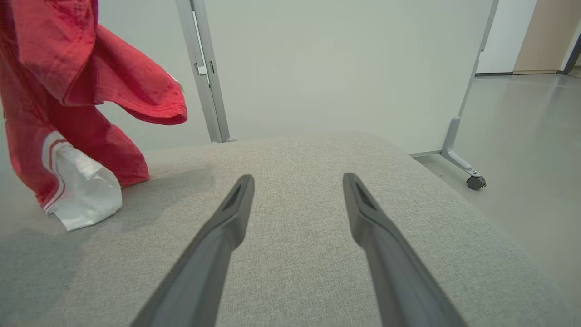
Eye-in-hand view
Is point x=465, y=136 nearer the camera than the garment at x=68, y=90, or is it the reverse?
The garment at x=68, y=90 is in front.
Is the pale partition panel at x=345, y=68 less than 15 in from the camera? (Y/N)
N
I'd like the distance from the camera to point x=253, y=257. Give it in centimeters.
I'd estimate 23.0 cm.
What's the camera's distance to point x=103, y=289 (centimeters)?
About 20.2 cm from the camera.
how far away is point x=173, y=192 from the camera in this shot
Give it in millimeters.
Approximately 320 mm.
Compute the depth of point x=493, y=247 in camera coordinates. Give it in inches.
About 9.3 in from the camera.
